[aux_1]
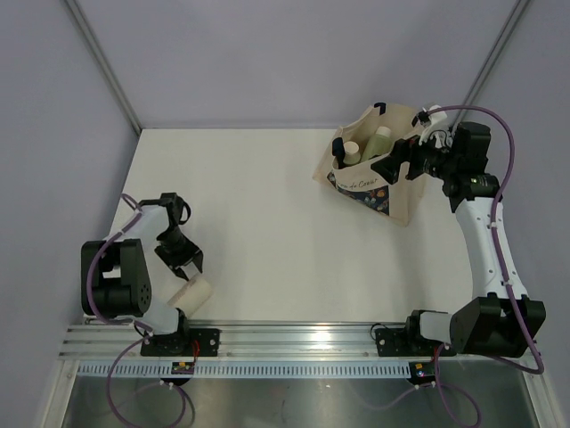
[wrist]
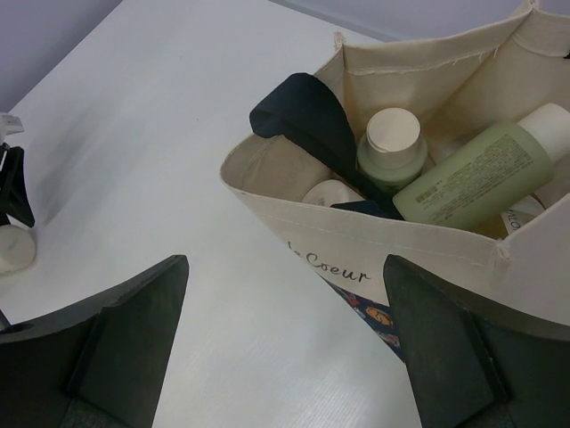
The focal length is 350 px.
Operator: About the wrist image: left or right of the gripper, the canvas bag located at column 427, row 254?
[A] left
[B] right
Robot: B
